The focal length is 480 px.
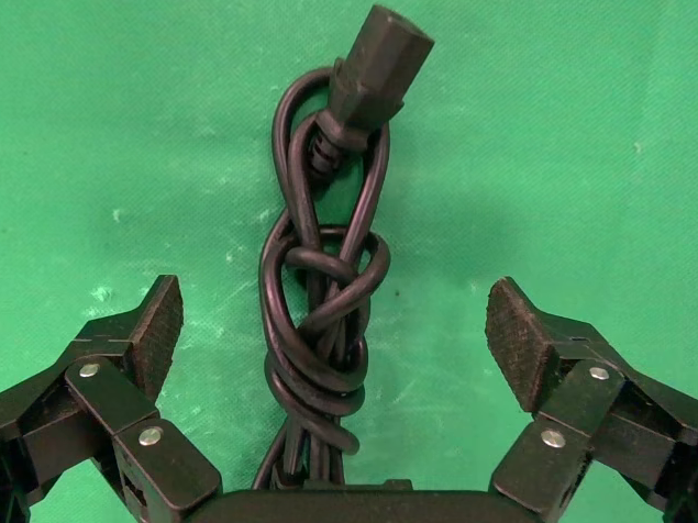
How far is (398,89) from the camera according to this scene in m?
0.143

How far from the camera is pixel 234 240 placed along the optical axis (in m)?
0.179

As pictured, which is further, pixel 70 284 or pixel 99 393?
pixel 70 284

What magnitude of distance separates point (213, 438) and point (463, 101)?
166mm

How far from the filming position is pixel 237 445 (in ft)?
0.641

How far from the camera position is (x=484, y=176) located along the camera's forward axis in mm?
187

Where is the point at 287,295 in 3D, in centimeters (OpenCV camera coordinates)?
(-2.4, 1.3, 18.3)

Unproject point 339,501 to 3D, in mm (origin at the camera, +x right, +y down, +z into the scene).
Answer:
(-2, 37, 73)

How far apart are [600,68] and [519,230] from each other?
6.5 cm

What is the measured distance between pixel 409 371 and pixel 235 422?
2.93 inches

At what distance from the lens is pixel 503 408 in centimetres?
20.5

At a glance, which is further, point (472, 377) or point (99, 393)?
point (472, 377)

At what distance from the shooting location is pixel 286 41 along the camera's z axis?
0.170 metres

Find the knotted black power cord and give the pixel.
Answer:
(313,362)

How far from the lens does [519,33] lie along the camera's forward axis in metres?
0.179

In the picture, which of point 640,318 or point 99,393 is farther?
point 640,318

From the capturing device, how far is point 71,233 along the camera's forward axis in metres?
0.171

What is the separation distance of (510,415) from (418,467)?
0.045m
